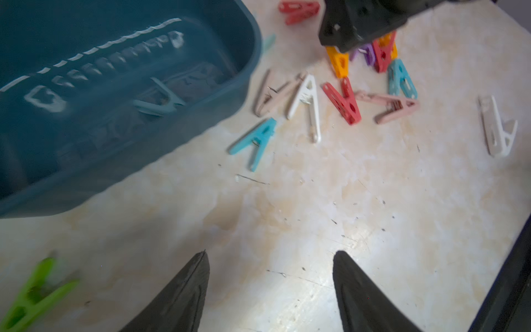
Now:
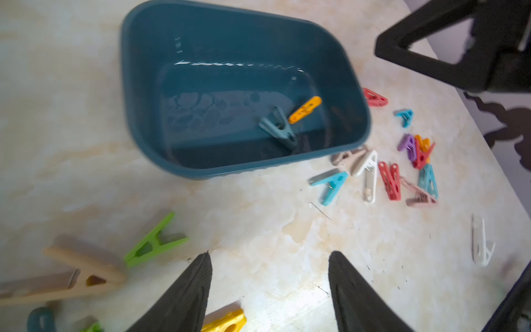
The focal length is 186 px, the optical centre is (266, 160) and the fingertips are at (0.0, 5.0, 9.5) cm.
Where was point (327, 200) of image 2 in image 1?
[255, 163]
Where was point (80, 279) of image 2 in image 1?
out of view
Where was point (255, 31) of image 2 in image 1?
out of view
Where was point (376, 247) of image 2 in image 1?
[341, 192]
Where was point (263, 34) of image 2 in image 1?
out of view
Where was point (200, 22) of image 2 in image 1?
out of view
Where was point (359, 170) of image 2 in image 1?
[292, 108]
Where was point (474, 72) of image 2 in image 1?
out of view
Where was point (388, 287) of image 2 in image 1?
[367, 234]
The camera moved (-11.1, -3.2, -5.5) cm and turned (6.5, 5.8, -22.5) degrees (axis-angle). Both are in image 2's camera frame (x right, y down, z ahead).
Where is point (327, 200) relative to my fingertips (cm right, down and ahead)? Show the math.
Same point in image 1: (255, 163)
Lens distortion: small
With the camera's turn undone = (255, 163) rotated by (-6.5, -5.8, 22.5) degrees = (232, 176)
Shift in x = 232 - 327 = -95 px
Pixels from centre = 232 - 266 = -34 px
Depth = (focal length * move right - pixels from centre * move ahead) / shift = (186 * (-11.1) - (-34) * (-5.5)) / (-95) = (-2064.6 - 187) / (-95) = -2251.6 / (-95) = 23.7 cm
Right of the camera ~ 7.8 cm
Down from the camera ~ 4.9 cm
From the fingertips = (right, down, depth) - fingertips = (7.8, 4.9, 23.7) - (0.0, 5.0, 9.5) = (7.8, -0.1, 14.2) cm
Would closing now pinch that exact spot? no
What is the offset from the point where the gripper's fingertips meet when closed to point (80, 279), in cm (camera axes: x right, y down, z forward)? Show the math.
Same point in image 1: out of view, so can't triangulate
Estimated depth ~ 13.7 cm
Right of the camera ~ -13.8 cm
Down from the camera ~ 8.3 cm
From the fingertips = (right, down, depth) - fingertips = (-13.8, 8.3, 13.7) - (0.0, 5.0, 9.5) = (-13.8, 3.3, 4.2) cm
Would closing now pinch that exact spot? no
